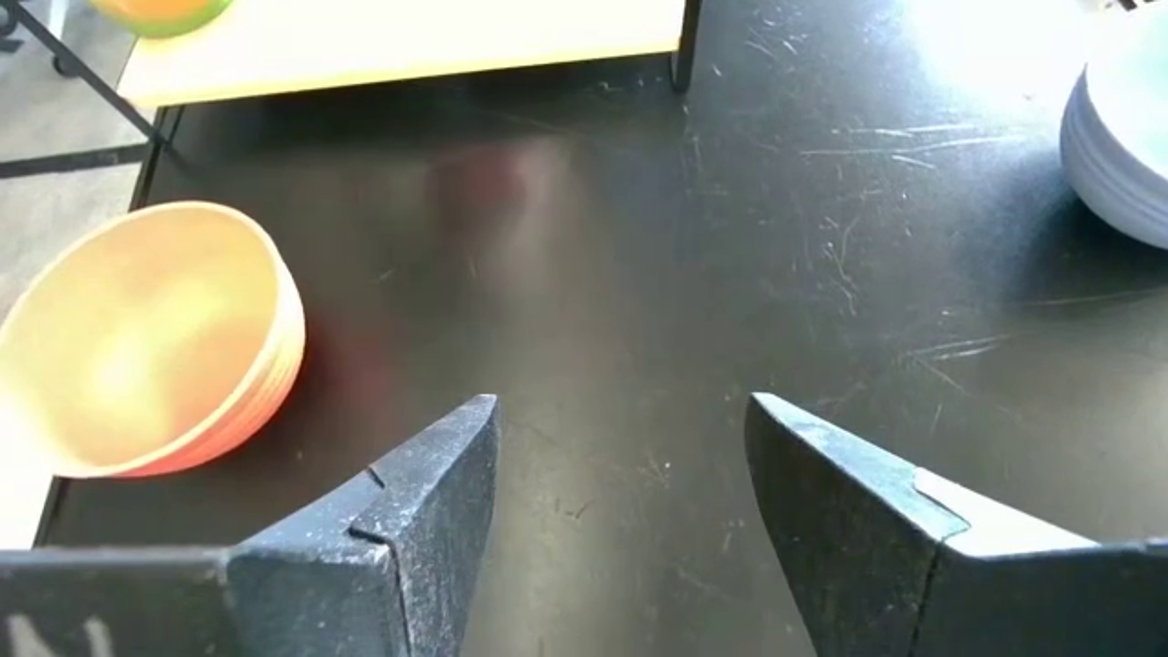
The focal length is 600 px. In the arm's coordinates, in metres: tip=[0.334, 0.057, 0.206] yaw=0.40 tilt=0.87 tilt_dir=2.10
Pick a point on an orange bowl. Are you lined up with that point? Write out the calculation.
Orange bowl: pixel (148, 347)
Spot straight below the gripper: (666, 567)
Offset right in the image ≈ -0.294 m
Offset up in the image ≈ 0.120 m
Image right, in the arm's axes = (cos(yaw), sin(yaw)) = (cos(0.40), sin(0.40)) = (0.921, 0.389)
Image up, in the arm's axes = (-sin(yaw), cos(yaw)) = (-0.389, 0.921)
Move = offset right · image right + offset up · image up = -0.294 · (0.921, 0.389) + 0.120 · (-0.389, 0.921) = (-0.317, -0.004) m
Goal = tip + move = (0.334, 0.057) + (-0.317, -0.004) = (0.017, 0.053) m
Length of the move = √((-0.317)² + (-0.004)²) = 0.317 m
Lined up (within 0.02 m)? 0.317 ≥ 0.02, so no
